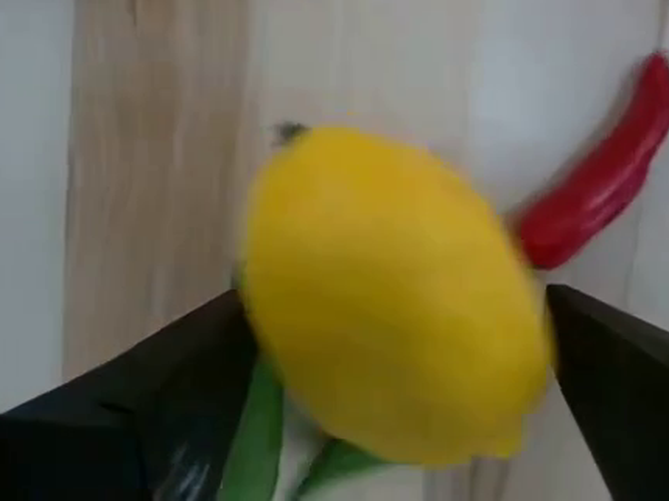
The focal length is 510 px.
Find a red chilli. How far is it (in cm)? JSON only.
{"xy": [598, 190], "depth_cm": 10.8}
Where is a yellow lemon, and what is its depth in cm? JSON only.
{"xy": [389, 291], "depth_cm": 7.2}
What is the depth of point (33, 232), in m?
0.117
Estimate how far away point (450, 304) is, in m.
0.072
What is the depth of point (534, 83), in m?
0.115
